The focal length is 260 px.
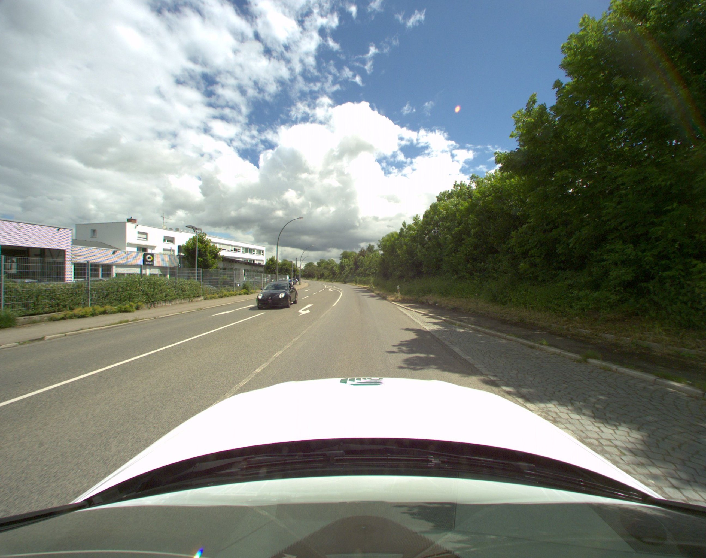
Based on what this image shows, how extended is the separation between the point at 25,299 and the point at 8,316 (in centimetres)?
81

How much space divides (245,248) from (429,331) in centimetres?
7375

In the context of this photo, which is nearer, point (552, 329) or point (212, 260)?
point (552, 329)

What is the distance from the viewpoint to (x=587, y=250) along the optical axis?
7999mm

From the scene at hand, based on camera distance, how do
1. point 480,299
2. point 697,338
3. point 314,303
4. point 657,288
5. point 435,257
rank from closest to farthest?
point 697,338 → point 657,288 → point 480,299 → point 314,303 → point 435,257

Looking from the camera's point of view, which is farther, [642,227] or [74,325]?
[74,325]

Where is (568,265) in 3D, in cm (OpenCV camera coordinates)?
(774, -44, 970)

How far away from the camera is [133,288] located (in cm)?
1246

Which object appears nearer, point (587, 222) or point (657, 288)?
point (657, 288)

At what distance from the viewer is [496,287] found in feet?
40.0

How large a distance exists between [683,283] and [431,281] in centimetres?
1572

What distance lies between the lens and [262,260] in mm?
79521

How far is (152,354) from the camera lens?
5.51 metres

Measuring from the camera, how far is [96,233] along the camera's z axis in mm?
45637

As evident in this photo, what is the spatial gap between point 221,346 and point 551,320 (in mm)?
9373

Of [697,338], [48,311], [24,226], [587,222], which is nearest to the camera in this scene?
[697,338]

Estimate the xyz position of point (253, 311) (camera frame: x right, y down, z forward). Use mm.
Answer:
(-5046, 1629, 12836)

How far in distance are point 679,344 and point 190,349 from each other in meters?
10.2

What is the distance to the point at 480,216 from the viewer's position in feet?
47.7

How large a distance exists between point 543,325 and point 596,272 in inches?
87.2

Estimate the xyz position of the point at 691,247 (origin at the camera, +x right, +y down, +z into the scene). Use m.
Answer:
(7.06, -0.62, 5.58)

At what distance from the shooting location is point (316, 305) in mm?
15599

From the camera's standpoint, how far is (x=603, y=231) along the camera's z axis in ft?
25.3
